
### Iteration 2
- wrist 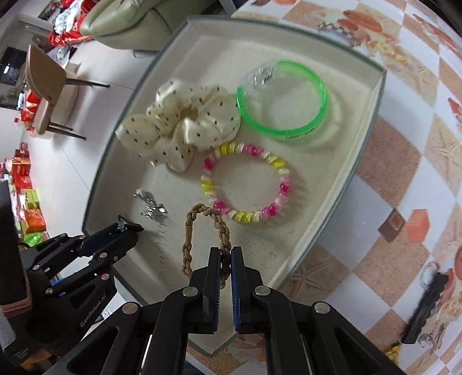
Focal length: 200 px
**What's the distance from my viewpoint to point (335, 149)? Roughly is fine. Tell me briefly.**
Looks like 14 centimetres.

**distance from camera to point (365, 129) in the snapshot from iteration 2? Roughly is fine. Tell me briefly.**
Maybe 11 centimetres.

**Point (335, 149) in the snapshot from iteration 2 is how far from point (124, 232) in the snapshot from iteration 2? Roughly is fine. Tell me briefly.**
Straight line: 21 centimetres.


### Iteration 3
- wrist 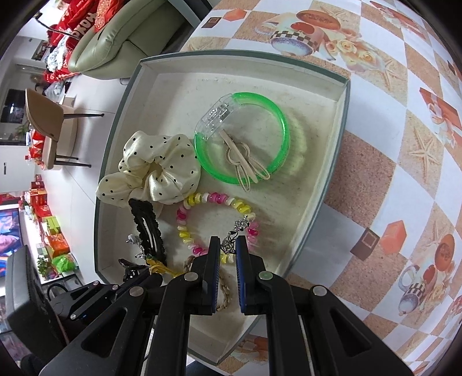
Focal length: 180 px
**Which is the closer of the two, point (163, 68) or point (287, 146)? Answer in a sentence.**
Point (287, 146) is the nearer one.

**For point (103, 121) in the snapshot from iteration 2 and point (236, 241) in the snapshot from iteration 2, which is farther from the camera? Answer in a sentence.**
Point (103, 121) in the snapshot from iteration 2 lies farther out.

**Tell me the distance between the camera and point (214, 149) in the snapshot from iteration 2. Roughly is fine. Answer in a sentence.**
It's about 16 centimetres away.

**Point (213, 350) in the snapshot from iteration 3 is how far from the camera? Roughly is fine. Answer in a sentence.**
The camera is 15 centimetres from point (213, 350) in the snapshot from iteration 3.

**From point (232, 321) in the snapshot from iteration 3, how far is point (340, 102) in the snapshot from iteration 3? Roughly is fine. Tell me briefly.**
Straight line: 22 centimetres.

